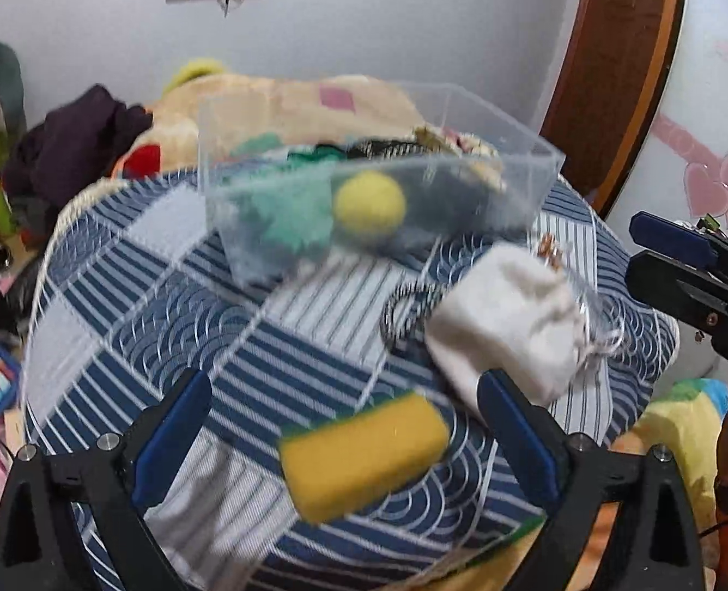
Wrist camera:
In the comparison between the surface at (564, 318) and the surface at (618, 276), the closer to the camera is the surface at (564, 318).
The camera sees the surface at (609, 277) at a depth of twenty-four centimetres.
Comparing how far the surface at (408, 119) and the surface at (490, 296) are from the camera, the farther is the surface at (408, 119).
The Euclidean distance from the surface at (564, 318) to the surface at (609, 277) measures fifteen centimetres.
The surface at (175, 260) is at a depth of twenty centimetres.
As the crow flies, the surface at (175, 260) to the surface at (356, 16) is one hundred fifty-six centimetres.
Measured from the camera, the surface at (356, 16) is one hundred fourteen centimetres away.
